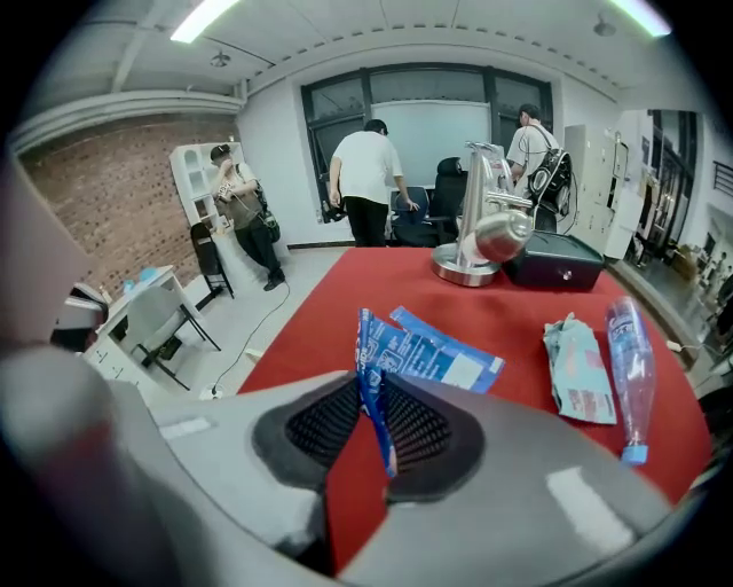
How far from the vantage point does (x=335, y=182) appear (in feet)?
4.297

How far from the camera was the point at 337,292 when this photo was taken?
0.325 m

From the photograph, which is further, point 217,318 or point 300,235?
point 300,235

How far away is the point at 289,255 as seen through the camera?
8.739ft

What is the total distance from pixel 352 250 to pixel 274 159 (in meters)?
2.702

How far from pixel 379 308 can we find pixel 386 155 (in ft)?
4.820

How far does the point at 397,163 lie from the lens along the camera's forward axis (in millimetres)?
1311

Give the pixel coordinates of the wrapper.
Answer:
[439,351]

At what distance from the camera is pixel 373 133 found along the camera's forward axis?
1137 mm

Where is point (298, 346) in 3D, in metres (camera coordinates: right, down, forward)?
(-0.103, 0.083, 0.227)

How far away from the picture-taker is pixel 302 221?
2545mm

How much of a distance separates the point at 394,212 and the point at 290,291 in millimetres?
1554

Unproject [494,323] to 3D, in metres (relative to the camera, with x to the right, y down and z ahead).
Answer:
(0.179, 0.052, 0.219)

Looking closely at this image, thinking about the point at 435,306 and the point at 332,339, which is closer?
the point at 332,339

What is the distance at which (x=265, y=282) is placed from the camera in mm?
2037

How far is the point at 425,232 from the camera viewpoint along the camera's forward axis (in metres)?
1.597

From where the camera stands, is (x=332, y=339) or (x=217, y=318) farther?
(x=217, y=318)

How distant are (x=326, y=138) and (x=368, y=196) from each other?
1767 millimetres
